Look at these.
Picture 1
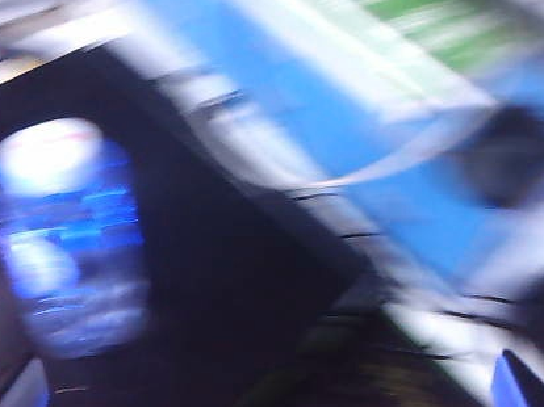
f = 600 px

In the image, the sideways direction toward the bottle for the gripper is left.
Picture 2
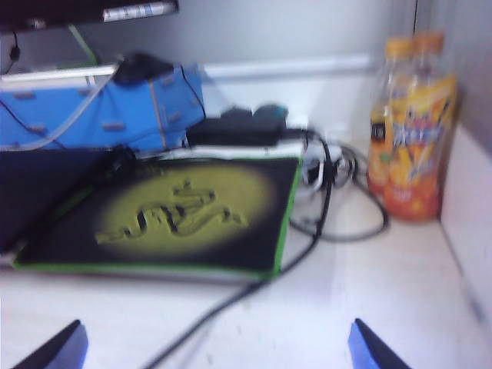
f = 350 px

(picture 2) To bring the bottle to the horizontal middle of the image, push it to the left.
